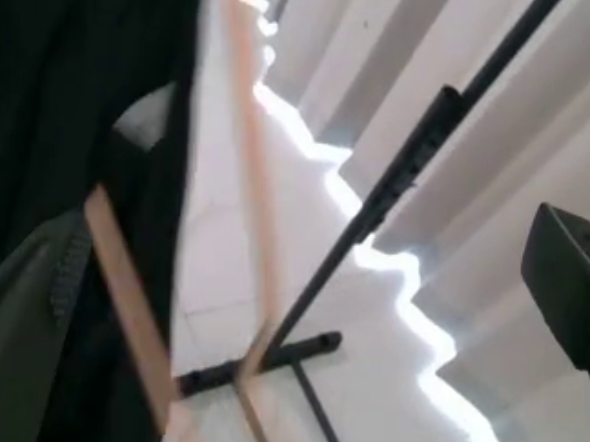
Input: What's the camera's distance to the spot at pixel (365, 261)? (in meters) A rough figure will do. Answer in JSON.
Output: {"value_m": 1.5}
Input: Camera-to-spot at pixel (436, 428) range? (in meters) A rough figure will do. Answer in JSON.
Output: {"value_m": 1.3}
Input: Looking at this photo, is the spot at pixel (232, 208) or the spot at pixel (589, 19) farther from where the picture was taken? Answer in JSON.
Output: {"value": "spot at pixel (232, 208)"}
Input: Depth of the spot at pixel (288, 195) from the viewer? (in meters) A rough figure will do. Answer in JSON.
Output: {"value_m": 1.5}
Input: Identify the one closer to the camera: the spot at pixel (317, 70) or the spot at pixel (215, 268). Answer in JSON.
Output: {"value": "spot at pixel (215, 268)"}
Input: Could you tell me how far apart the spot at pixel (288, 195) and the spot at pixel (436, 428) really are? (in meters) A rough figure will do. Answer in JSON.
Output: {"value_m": 0.6}
